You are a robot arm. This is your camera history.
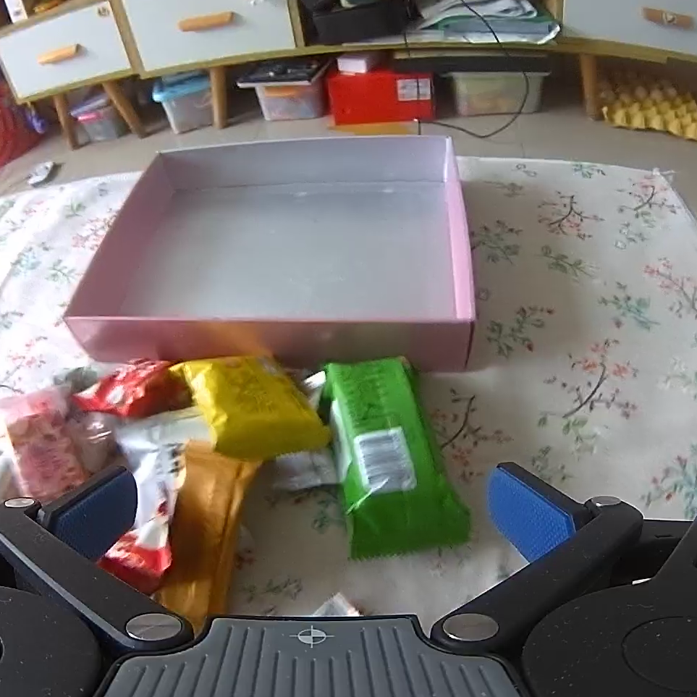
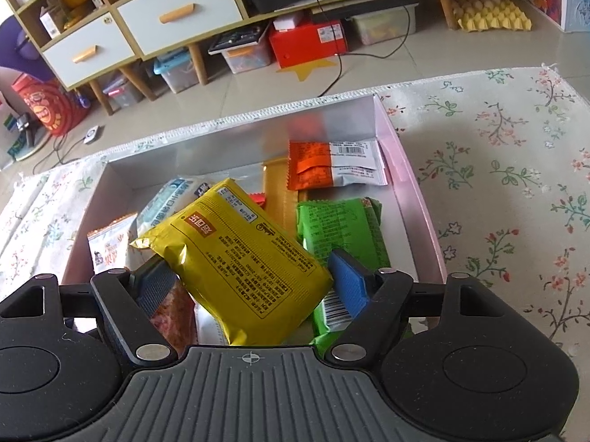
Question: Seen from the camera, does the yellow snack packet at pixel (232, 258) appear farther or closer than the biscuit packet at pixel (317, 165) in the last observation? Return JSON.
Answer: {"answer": "closer"}

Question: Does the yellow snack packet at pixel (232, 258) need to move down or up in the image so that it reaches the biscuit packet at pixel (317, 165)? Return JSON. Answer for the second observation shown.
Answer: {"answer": "up"}

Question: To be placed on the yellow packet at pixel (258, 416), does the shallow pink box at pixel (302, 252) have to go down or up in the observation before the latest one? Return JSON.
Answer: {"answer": "down"}

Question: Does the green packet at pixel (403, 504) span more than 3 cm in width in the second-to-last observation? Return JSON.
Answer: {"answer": true}

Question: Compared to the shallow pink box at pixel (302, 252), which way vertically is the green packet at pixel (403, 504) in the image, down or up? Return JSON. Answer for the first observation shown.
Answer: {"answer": "down"}

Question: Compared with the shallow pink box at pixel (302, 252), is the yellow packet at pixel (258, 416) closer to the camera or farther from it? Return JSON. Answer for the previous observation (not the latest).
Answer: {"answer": "closer"}

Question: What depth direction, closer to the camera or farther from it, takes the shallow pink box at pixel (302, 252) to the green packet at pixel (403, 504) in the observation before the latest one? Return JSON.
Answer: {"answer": "closer"}

